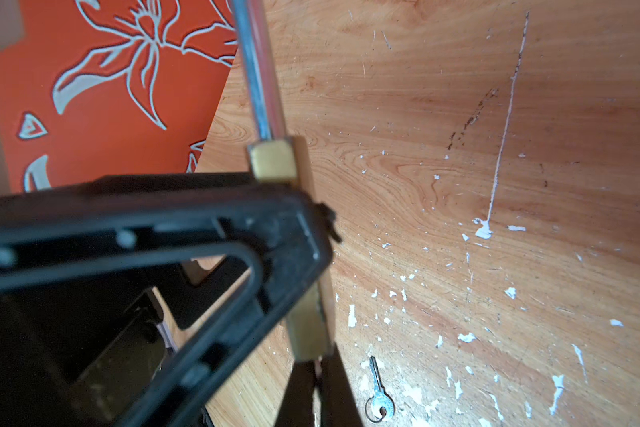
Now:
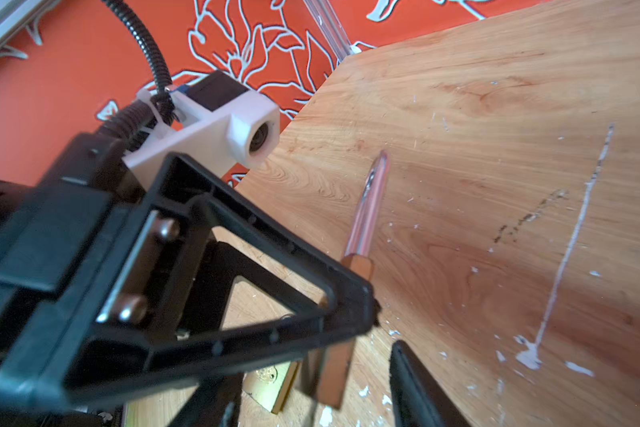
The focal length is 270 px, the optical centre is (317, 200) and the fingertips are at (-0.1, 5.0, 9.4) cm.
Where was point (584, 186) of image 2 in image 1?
[509, 81]
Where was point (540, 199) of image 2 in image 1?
[478, 101]
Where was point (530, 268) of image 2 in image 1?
[477, 163]
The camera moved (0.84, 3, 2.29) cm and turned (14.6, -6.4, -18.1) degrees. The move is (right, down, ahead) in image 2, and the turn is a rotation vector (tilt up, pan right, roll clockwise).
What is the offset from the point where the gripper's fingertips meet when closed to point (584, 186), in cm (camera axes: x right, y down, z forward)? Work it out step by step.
Same point in image 1: (509, 81)
Lens distortion: small, but non-square pixels can throw off triangulation
Depth ≈ 18.8 cm
Right of the camera = (x − centre x) × depth ÷ focal length = (584 − 317) × 18.8 ÷ 270 = 18.6 cm
Down from the camera = (y − centre y) × depth ÷ focal length = (186 − 200) × 18.8 ÷ 270 = -1.0 cm
Offset = (right, down, depth) − fingertips = (18.6, -1.0, 18.8) − (-0.1, 5.0, 9.4) = (18.7, -6.0, 9.4) cm
Would the fingertips close on that exact spot? no
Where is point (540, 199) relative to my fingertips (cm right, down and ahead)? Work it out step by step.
Same point in image 1: (478, 101)
Lens distortion: small, but non-square pixels can throw off triangulation
Depth ≈ 20.1 cm
Right of the camera = (x − centre x) × depth ÷ focal length = (540 − 317) × 20.1 ÷ 270 = 16.6 cm
Down from the camera = (y − centre y) × depth ÷ focal length = (199 − 200) × 20.1 ÷ 270 = -0.1 cm
Offset = (right, down, depth) − fingertips = (16.6, -0.1, 20.1) − (-0.1, 5.0, 9.4) = (16.7, -5.1, 10.7) cm
Would the fingertips close on that exact spot? no
